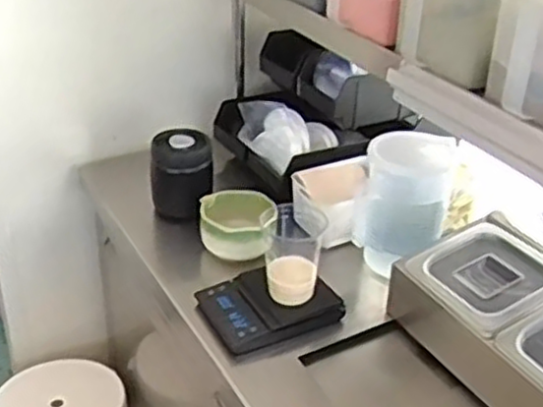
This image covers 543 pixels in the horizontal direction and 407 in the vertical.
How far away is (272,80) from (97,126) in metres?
0.333

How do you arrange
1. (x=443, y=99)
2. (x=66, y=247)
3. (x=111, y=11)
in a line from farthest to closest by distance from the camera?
1. (x=66, y=247)
2. (x=111, y=11)
3. (x=443, y=99)

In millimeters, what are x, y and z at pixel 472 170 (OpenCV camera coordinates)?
(332, -54, 1189)

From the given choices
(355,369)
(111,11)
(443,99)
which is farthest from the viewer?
(111,11)

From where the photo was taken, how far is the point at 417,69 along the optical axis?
0.888 metres

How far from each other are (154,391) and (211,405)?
0.382m

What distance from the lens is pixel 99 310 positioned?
1.496 m

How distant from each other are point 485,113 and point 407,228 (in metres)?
0.302

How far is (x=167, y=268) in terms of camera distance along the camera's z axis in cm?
117.5

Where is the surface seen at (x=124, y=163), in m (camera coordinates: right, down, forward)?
(-0.269, -0.073, 1.350)

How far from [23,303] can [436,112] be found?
0.933 m

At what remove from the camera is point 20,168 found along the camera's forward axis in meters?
1.311

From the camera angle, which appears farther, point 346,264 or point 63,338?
point 63,338

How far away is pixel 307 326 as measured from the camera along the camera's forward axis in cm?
97.9

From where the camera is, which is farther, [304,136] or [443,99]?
[304,136]

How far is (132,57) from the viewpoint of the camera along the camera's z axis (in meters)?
1.329

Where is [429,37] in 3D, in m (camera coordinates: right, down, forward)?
(0.190, -0.200, 0.869)

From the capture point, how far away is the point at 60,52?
127.0 centimetres

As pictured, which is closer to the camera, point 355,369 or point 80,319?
point 355,369

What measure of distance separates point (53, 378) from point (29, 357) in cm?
11.2

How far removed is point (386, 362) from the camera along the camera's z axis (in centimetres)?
99.2

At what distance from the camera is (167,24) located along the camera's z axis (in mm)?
1318

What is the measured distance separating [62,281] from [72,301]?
50 millimetres
